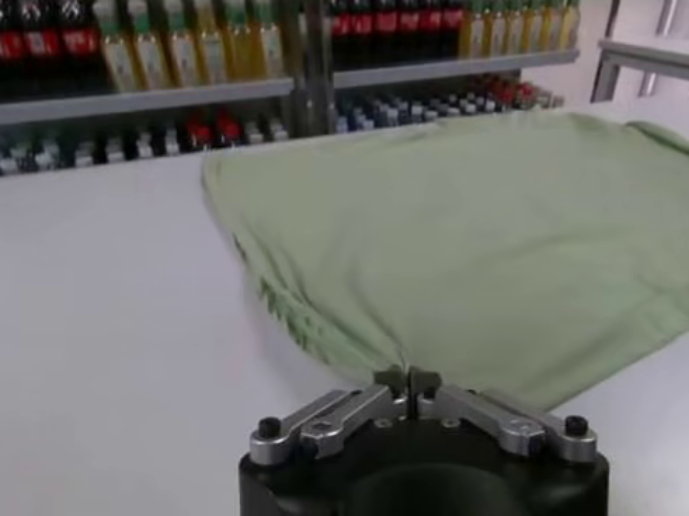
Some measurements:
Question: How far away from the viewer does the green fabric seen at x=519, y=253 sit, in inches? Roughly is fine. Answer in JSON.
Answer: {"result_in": 14}

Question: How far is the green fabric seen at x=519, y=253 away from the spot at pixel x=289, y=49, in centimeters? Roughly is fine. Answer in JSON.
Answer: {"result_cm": 105}

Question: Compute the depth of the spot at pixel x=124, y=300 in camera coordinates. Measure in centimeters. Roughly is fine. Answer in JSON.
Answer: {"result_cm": 36}

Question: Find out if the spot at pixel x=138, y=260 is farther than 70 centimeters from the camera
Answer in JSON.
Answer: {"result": false}

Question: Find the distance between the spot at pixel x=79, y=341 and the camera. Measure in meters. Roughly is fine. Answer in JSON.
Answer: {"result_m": 0.32}

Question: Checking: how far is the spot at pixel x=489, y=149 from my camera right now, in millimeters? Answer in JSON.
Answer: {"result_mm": 575}

